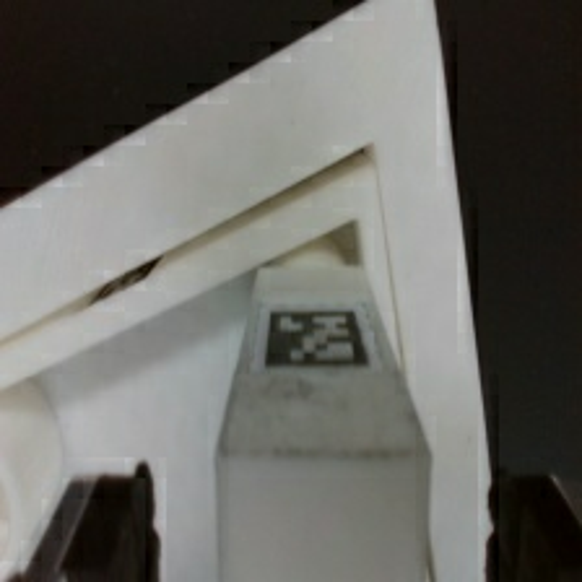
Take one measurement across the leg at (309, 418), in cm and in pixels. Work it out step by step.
Real size ≈ 3.0 cm
Edges: (227, 418), (414, 418)
Size in pixels = 414 − 227 = 187 px
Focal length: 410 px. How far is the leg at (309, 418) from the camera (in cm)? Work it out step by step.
Distance = focal length × real size / size in pixels = 410 × 3.0 / 187 = 6.6 cm
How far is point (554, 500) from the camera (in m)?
0.074
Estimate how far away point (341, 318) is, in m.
0.094
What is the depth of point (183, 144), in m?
0.113
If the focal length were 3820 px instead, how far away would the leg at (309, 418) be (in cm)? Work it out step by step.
Distance = focal length × real size / size in pixels = 3820 × 3.0 / 187 = 61.3 cm
